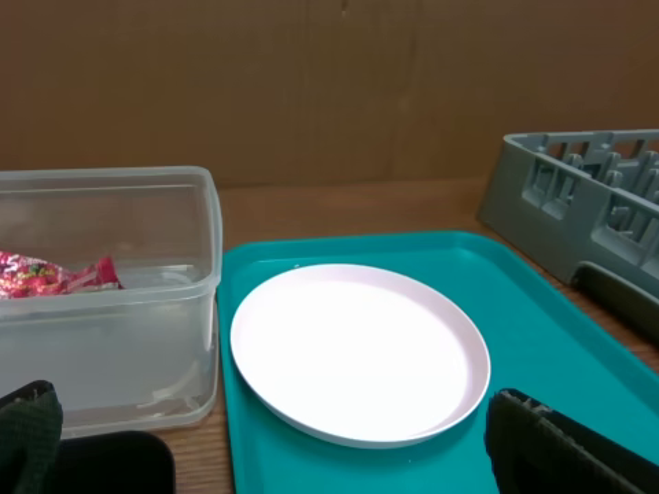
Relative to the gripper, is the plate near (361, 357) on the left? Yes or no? No
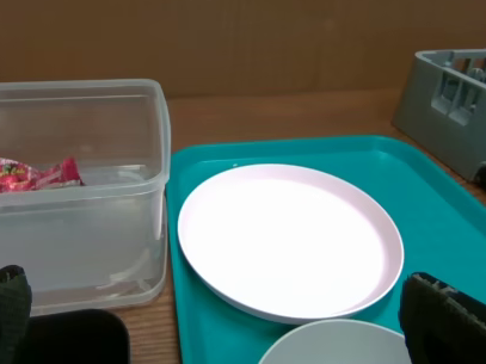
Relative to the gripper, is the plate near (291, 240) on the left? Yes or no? No
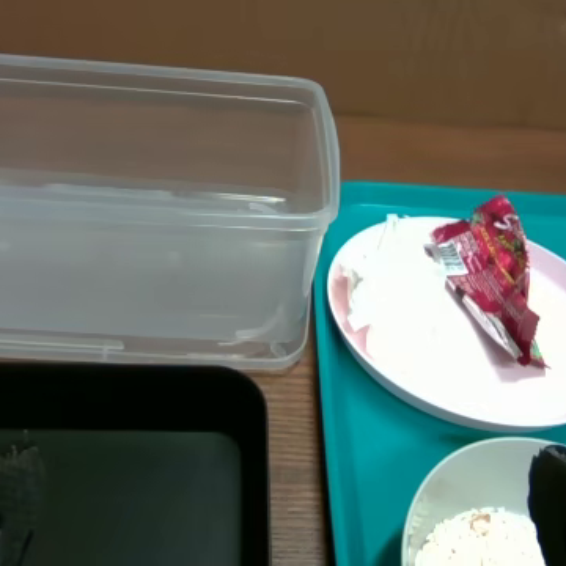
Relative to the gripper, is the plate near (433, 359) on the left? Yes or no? No
